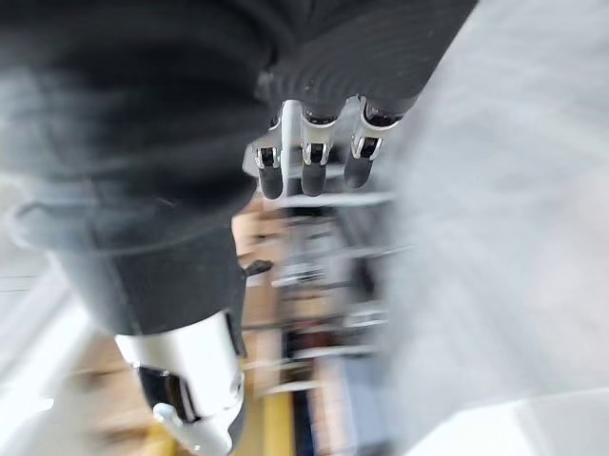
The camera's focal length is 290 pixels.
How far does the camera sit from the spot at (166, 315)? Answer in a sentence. Judging by eye, the spot at (166, 315) is 2.7 inches from the camera.
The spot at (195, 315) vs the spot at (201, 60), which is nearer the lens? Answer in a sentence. In the comparison between the spot at (195, 315) and the spot at (201, 60), the closer to the camera is the spot at (201, 60).
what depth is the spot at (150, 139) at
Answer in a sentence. The spot at (150, 139) is at a depth of 1.8 inches.
